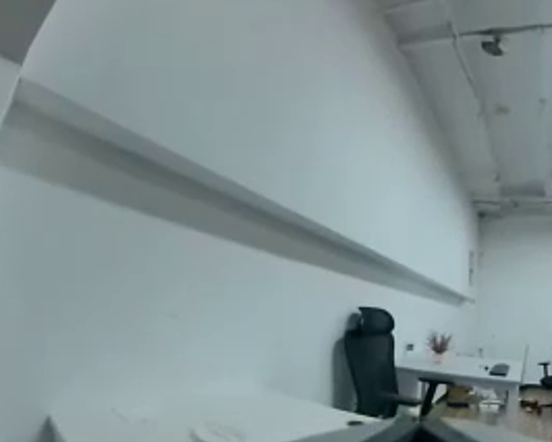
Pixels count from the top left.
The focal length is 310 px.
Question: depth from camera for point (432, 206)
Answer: 249.1 cm.

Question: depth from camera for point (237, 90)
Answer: 107.1 cm.

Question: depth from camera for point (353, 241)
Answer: 154.6 cm.

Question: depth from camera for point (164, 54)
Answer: 88.6 cm.

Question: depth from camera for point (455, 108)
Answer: 252.0 cm.

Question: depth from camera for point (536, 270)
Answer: 343.4 cm.

